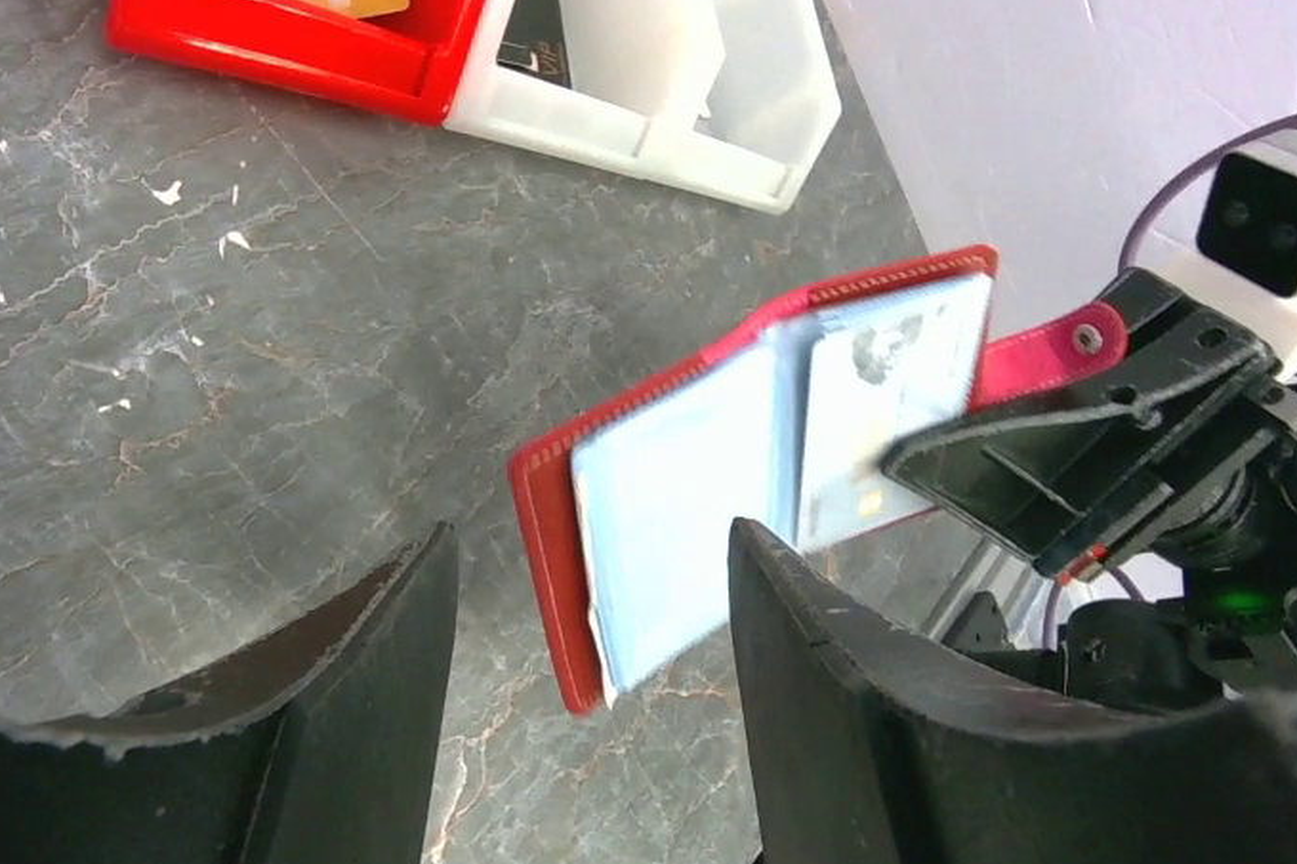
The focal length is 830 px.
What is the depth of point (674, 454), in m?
0.214
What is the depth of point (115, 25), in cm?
24.5
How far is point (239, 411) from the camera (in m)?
0.272
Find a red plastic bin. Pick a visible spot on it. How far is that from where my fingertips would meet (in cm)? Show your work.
Where the fingertips would meet: pixel (592, 540), depth: about 14.9 cm
Red plastic bin: pixel (210, 23), depth: about 26.0 cm
Ahead = object depth - fingertip depth = 26.0 - 14.9 = 11.1 cm
Right of the fingertips: about -12.3 cm
Down from the fingertips: about -15.0 cm
Distance = sqrt(ahead^2 + right^2 + down^2) = sqrt(11.1^2 + (-12.3)^2 + (-15.0)^2) = 22.3 cm
